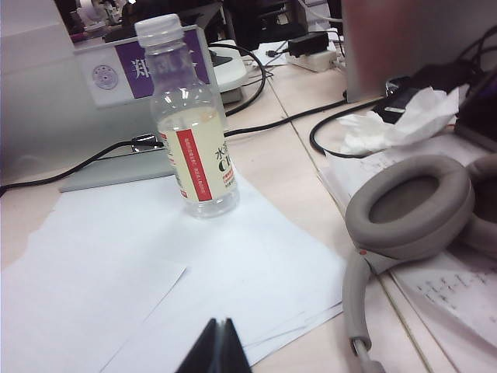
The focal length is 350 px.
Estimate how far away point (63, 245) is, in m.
0.401
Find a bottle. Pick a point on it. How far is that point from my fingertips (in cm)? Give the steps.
Where the fingertips would meet: at (220, 323), depth ≈ 9.6 cm
Bottle: at (183, 109), depth ≈ 33.3 cm
Ahead = object depth − fingertip depth = 33.3 − 9.6 = 23.7 cm
Right of the fingertips ≈ -5.6 cm
Down from the fingertips ≈ -10.9 cm
Total distance = √(ahead² + right² + down²) = √(23.7² + (-5.6)² + (-10.9)²) = 26.7 cm
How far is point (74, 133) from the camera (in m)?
0.576
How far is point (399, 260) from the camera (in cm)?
26.0
